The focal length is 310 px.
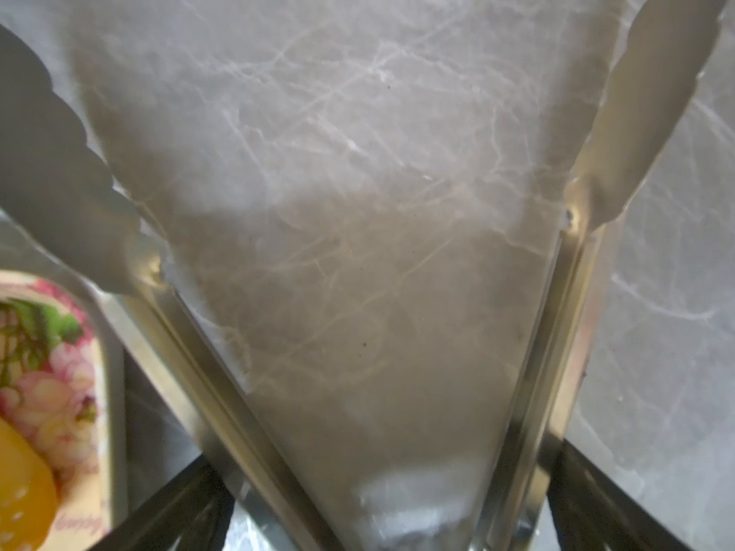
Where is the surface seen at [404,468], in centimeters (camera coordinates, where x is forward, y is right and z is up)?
(9.9, 1.2, -5.8)

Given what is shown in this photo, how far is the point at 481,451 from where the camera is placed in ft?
0.327

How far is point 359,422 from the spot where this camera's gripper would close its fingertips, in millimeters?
12

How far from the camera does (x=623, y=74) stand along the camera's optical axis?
0.328 feet

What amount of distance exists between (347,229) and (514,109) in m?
0.067

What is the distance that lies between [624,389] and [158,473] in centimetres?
15.4

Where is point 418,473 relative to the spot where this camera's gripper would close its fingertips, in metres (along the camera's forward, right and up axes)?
(0.005, 0.011, -0.009)

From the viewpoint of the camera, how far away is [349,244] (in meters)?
0.100

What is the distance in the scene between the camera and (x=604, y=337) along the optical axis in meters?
0.102

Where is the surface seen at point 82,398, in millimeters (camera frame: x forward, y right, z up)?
(94, -82, -33)

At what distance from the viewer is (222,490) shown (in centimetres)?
9.0

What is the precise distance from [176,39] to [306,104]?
0.142 ft

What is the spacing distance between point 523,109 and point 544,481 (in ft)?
0.352

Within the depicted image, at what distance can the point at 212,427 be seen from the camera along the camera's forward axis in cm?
8.7

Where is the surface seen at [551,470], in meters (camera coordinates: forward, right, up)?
(0.085, 0.052, -0.052)

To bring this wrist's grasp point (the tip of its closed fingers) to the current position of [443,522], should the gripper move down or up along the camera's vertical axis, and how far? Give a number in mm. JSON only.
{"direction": "down", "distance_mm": 24}

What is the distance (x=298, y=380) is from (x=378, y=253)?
45mm

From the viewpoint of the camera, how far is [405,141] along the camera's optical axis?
3.99 inches

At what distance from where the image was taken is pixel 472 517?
99 mm

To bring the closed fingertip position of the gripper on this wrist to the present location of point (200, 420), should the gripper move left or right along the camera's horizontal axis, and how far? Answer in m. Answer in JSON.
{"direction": "left", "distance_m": 0.051}

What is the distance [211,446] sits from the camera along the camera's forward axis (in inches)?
3.41

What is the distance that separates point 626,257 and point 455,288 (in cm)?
6.1
